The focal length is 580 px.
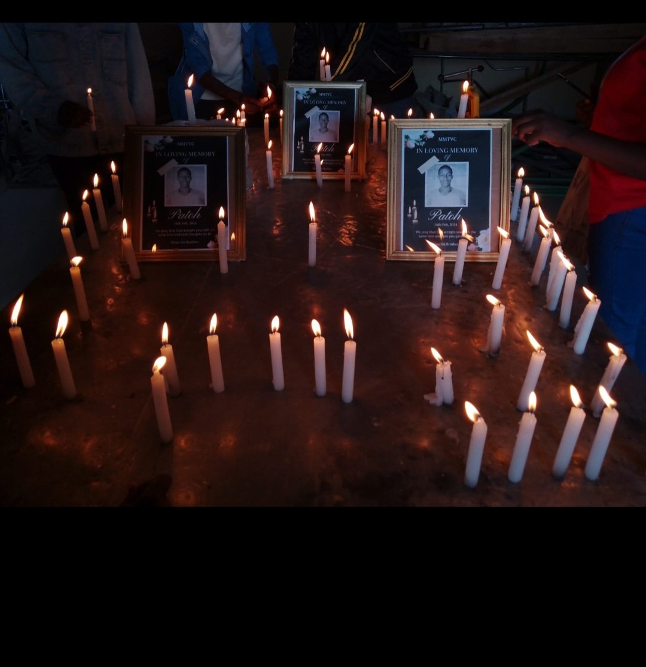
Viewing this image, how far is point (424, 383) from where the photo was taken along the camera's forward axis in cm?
196

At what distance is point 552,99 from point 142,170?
7.14 m

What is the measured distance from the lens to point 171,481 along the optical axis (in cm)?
158

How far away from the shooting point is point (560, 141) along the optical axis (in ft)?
8.09

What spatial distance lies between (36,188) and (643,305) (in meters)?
4.86

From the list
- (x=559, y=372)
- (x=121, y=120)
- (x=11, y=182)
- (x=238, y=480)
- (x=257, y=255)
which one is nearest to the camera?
(x=238, y=480)

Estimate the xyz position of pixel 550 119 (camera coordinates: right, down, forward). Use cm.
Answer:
(98, -92, 252)

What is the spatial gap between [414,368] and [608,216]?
131 cm

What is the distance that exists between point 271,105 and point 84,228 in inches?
70.5

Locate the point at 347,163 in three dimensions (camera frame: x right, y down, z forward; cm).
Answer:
(15, -103, 355)

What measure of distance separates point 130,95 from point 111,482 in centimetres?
321

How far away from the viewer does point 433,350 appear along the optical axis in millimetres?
1863

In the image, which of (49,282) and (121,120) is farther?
(121,120)

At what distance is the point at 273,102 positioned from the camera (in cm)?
470

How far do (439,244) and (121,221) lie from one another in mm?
1695

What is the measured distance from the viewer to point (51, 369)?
2027mm

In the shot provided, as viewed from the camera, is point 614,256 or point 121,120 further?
point 121,120

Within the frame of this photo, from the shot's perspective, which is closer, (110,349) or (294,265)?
(110,349)

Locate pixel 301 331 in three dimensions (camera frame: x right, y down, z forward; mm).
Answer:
(-84, -9, 2258)

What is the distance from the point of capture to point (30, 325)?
2.27m

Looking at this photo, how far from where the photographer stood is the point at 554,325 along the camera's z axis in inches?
88.7

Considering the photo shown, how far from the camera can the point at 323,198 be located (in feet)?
11.5

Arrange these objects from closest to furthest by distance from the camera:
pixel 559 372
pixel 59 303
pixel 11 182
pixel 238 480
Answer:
pixel 238 480 < pixel 559 372 < pixel 59 303 < pixel 11 182
